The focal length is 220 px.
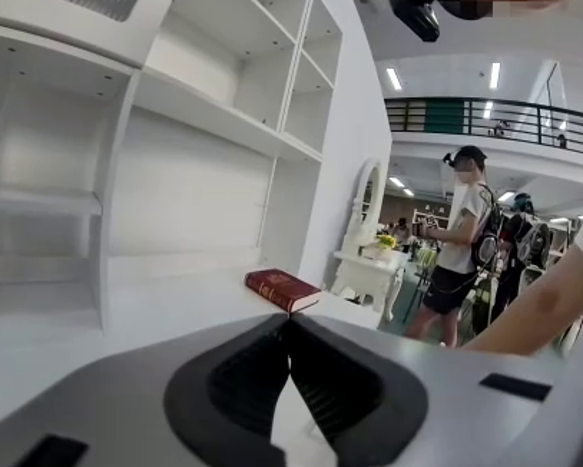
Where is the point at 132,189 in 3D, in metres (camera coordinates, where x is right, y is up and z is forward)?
(-0.461, 0.118, 0.530)

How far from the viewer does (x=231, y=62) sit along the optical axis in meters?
0.617

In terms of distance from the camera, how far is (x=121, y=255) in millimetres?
530

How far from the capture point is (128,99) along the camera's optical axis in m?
0.263

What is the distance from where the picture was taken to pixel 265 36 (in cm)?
50.7

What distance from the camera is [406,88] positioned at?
431.1 centimetres

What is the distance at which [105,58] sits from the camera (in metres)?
0.206

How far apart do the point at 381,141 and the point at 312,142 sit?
161.5cm

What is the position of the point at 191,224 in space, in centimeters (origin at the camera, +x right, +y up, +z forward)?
(-35.5, 2.9, 72.2)

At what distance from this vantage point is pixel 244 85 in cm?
65.1

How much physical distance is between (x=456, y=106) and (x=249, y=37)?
4.398 meters

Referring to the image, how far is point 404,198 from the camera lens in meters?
5.679

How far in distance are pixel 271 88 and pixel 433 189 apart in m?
5.764

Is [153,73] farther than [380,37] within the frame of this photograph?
No

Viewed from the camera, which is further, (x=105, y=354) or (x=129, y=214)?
(x=129, y=214)

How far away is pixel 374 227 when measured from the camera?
7.565 ft

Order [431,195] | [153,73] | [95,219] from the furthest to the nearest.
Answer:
[431,195] > [95,219] > [153,73]

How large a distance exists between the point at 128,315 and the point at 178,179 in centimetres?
43.2

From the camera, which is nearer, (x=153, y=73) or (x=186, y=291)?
(x=153, y=73)

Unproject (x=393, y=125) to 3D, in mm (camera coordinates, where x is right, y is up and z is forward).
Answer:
(2051, 2113, 3763)

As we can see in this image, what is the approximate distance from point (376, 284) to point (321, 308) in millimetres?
903

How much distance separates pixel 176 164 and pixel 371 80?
1835mm

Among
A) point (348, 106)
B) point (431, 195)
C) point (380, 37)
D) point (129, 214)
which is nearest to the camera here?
point (129, 214)
